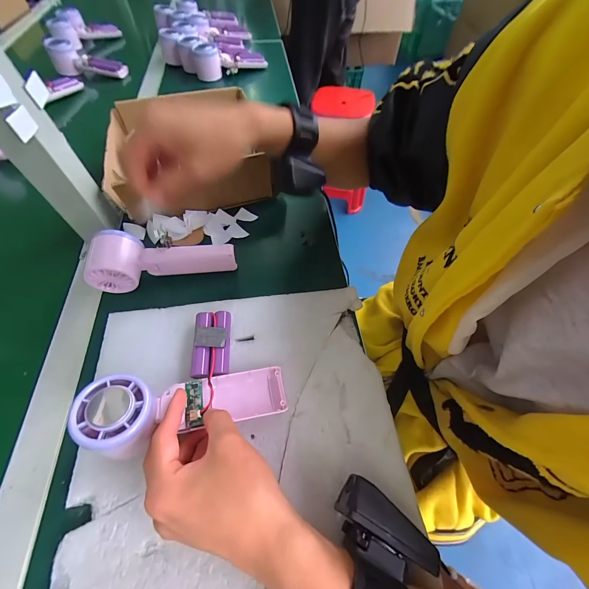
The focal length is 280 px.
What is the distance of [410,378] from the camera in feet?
1.304

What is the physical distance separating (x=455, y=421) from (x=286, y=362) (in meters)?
0.173

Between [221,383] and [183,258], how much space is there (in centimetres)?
15.2

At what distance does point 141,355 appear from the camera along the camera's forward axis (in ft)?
0.964

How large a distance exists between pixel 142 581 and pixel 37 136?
392mm

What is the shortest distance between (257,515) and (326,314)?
199 mm

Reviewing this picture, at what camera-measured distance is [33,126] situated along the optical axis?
0.267 meters

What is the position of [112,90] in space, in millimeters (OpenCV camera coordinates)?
(-433, -487, 675)

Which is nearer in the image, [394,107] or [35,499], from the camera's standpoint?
[35,499]

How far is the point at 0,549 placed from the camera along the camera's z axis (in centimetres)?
22.1

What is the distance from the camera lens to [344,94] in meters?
1.204

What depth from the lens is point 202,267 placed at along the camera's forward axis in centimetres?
34.4

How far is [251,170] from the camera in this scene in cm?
36.9

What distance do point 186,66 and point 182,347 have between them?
67.6cm

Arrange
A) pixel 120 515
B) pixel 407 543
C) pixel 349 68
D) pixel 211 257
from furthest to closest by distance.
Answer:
1. pixel 349 68
2. pixel 211 257
3. pixel 120 515
4. pixel 407 543

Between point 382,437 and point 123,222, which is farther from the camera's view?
point 123,222

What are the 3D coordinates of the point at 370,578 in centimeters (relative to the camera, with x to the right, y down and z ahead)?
(4.4, 16.3, 16.3)

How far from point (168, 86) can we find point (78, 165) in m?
0.511

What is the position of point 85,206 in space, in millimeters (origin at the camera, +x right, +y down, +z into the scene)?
(-251, -106, 341)

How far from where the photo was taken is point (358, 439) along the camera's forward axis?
0.831 feet

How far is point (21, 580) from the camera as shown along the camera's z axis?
0.213m

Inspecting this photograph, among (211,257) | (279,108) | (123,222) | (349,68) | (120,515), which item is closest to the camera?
(120,515)

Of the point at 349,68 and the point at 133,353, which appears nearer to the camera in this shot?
the point at 133,353
